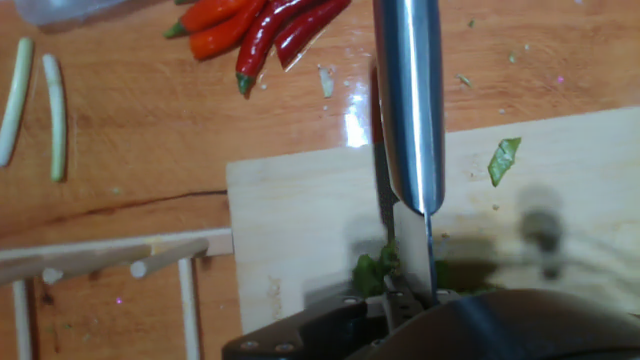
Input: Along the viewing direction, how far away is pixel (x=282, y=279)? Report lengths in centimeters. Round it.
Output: 32
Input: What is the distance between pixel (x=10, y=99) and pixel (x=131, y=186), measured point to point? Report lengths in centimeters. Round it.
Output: 12
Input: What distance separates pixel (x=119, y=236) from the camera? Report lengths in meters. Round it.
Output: 0.35
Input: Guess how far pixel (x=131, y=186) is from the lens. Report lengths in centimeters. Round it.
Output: 35
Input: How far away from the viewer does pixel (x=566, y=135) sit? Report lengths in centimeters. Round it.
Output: 31
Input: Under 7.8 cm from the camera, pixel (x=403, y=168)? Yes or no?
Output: no
